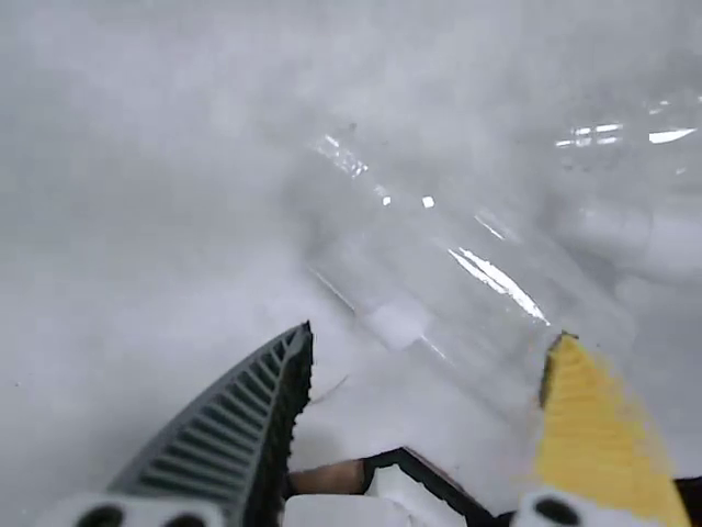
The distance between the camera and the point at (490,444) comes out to 20.3 cm.
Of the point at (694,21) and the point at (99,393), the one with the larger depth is the point at (99,393).
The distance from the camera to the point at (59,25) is 15.0 cm.
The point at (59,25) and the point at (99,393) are 13.2 cm apart.
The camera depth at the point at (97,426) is 20.1 cm.
